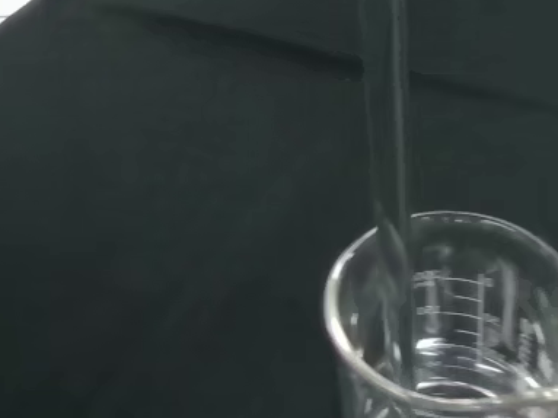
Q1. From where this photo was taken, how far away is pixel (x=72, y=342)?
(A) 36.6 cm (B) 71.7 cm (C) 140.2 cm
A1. (A) 36.6 cm

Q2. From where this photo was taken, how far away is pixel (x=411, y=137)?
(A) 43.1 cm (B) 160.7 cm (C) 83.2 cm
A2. (A) 43.1 cm

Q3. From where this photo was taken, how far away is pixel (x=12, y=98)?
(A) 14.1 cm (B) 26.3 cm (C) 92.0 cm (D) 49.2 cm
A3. (D) 49.2 cm

